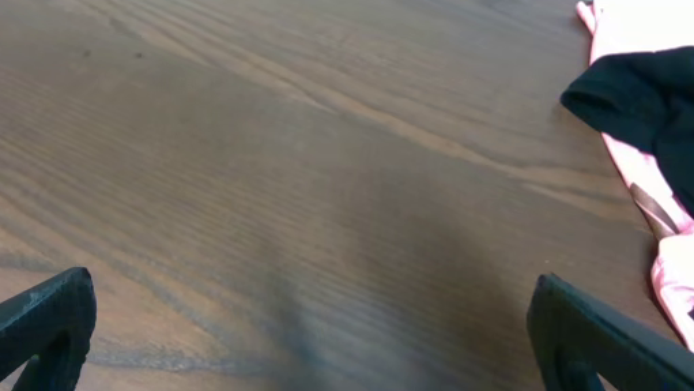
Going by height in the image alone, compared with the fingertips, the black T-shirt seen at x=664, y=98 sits higher.
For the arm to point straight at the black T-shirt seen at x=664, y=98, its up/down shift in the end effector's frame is 0.036 m down.
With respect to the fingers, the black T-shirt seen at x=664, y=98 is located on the right.
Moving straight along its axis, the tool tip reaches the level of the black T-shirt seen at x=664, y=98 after 0.255 m.
